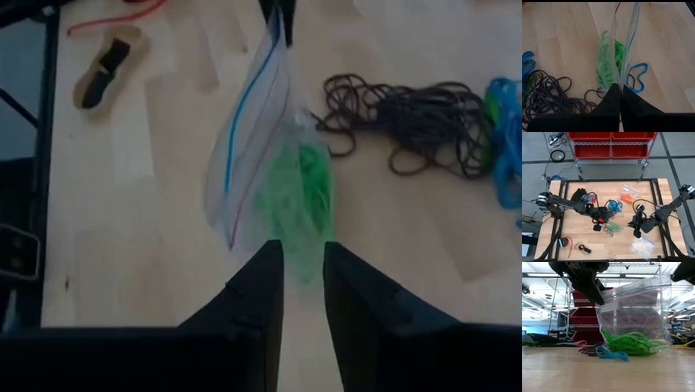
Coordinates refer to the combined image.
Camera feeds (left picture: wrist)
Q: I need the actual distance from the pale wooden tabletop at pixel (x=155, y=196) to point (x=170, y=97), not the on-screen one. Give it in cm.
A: 12.4 centimeters
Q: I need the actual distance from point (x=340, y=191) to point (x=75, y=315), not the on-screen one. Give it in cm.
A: 24.8 centimeters
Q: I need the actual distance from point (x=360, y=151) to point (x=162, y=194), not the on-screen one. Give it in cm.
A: 18.7 centimeters
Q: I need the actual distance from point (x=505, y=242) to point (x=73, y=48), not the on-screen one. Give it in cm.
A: 54.3 centimeters
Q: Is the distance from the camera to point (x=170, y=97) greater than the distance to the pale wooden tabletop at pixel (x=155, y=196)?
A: yes
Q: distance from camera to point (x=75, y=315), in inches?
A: 11.8 inches
